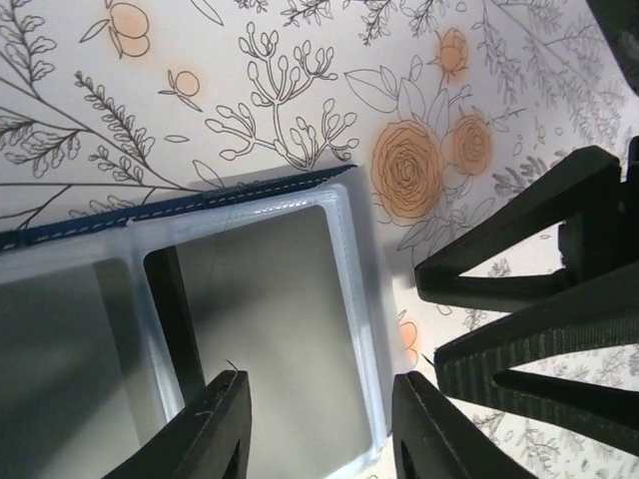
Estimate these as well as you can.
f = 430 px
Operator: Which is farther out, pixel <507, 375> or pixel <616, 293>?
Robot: pixel <507, 375>
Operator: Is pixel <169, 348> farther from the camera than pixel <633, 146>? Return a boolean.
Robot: false
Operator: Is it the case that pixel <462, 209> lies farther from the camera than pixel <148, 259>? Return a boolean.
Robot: true
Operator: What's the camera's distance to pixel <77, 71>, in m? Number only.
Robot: 0.105
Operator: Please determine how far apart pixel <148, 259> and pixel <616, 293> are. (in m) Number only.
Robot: 0.115
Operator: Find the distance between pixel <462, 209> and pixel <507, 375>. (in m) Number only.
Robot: 0.085
